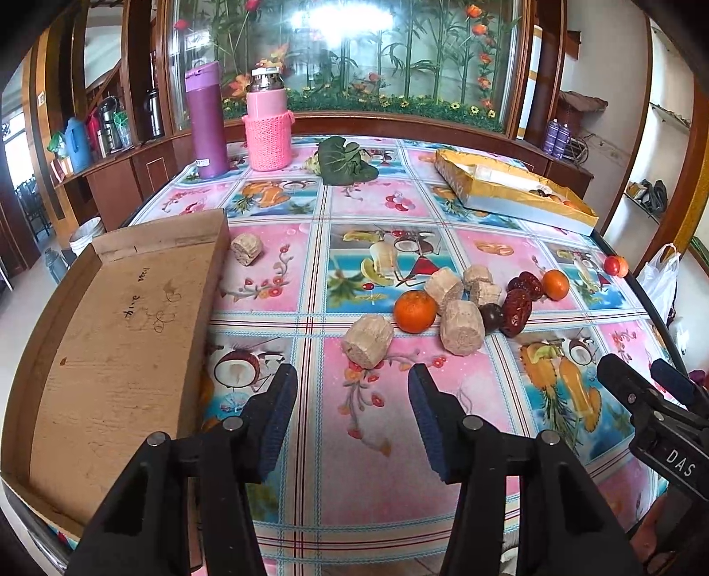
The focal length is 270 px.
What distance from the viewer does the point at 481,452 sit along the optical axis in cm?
6.1

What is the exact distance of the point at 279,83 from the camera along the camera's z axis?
1.066 feet

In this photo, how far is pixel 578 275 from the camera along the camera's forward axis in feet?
0.875

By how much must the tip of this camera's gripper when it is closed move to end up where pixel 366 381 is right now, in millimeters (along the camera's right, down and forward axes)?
(9, 19, 39)

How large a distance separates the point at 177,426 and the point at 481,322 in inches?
7.78

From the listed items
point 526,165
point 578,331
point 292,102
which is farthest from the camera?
point 526,165

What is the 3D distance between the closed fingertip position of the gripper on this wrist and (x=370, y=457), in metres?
0.056

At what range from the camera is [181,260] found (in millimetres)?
241

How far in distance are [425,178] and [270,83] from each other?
1.010 feet

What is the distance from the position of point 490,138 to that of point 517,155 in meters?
0.193

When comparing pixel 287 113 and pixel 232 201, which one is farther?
pixel 287 113

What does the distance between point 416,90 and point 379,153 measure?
0.957 metres

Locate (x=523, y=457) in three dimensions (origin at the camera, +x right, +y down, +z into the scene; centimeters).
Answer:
(5.2, 4.8, 6.0)

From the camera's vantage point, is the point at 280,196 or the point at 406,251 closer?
the point at 406,251

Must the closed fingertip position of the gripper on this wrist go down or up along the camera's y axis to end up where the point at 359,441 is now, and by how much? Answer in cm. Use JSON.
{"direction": "down", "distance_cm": 4.8}

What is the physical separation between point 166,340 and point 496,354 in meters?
0.255

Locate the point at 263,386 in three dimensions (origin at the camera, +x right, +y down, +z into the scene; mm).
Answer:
(-58, 57, 162)

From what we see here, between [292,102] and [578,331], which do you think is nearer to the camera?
[578,331]

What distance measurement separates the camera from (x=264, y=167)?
0.411 meters

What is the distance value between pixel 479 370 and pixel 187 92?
0.553 meters

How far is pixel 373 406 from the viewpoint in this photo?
0.157 metres

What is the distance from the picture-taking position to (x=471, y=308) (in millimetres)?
175

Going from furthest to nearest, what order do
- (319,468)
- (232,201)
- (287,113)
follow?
1. (287,113)
2. (232,201)
3. (319,468)

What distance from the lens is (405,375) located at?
0.568 feet

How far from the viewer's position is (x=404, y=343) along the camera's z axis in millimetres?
192

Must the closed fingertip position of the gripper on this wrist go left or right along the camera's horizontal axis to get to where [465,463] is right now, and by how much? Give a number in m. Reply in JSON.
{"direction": "right", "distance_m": 0.033}

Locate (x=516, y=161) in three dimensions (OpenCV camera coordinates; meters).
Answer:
(0.410, -0.345, 0.533)
